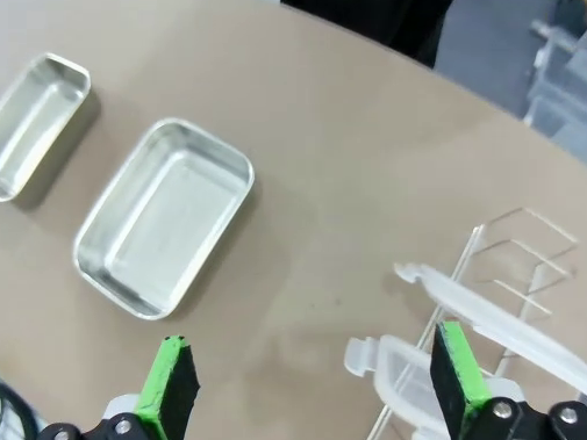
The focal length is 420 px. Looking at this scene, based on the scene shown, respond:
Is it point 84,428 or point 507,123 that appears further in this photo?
point 507,123

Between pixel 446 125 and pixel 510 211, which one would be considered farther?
pixel 446 125

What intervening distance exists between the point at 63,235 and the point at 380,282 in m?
0.364

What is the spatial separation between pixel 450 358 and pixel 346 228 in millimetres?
329

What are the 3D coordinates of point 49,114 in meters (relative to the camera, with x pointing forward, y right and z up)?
(0.499, -0.331, 0.147)

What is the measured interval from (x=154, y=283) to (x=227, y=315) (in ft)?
0.285

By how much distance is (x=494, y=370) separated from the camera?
0.387 metres

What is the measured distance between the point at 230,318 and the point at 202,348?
43 mm

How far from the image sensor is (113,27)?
53.4cm

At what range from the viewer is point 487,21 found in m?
1.608

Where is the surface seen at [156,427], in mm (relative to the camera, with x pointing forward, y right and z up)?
(94, -35, -52)

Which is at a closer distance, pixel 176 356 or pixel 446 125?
pixel 176 356

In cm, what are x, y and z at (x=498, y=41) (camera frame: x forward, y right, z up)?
(157.4, 87.4, 78.6)

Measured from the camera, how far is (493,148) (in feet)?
1.508

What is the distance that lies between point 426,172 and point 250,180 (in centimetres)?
19.5

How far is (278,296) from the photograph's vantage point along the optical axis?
42.2 cm

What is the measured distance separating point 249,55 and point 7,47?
1.400 ft

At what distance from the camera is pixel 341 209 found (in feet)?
1.459

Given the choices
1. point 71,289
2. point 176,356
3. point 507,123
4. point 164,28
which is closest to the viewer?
point 176,356

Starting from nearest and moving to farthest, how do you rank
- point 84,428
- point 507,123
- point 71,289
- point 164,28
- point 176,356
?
point 176,356 → point 84,428 → point 71,289 → point 507,123 → point 164,28

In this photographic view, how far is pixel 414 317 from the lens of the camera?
410mm

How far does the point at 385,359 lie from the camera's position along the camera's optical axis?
309 millimetres

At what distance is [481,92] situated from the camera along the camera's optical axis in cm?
150.1
